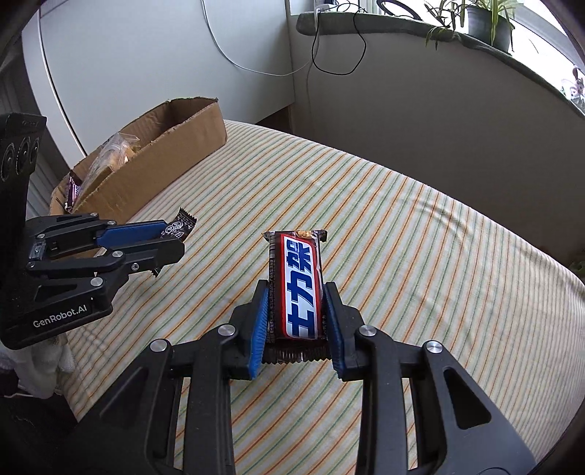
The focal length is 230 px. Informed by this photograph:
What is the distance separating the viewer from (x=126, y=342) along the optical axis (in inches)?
4.91

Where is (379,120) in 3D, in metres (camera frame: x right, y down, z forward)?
(0.231, -0.299, 0.523)

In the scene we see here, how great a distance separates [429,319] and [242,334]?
0.124 metres

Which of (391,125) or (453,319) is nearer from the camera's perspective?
(453,319)

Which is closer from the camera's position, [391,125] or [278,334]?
[278,334]

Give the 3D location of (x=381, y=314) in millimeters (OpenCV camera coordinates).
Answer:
(58, 55, 134)

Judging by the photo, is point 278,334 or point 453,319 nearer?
point 278,334

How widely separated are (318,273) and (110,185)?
21.2cm

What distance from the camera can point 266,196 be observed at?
0.685 ft

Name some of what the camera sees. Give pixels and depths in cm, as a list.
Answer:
- black packet [181,226]: 14.8 cm

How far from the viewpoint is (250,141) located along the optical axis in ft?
0.892

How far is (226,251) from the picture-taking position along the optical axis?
0.175 meters

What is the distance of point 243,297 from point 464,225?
20.2 centimetres

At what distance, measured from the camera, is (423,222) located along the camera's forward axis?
175 mm

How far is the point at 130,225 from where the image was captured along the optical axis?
132mm

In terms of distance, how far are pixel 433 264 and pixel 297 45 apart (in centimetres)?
67.2

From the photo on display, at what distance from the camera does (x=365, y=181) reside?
8.32 inches

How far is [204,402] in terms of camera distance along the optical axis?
0.044 metres
